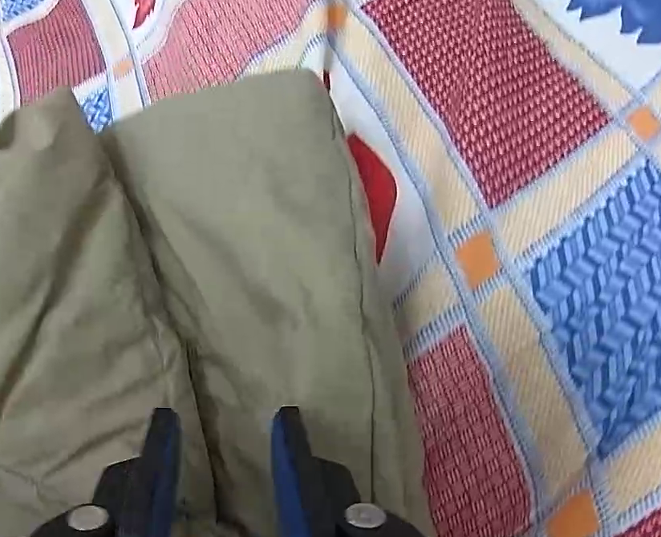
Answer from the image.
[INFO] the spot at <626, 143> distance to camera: 0.202 meters
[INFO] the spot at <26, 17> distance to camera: 0.395 meters
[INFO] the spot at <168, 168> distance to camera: 0.161 meters
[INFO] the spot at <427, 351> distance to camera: 0.195 meters
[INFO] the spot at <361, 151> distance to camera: 0.232 meters
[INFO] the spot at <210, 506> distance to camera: 0.128 meters
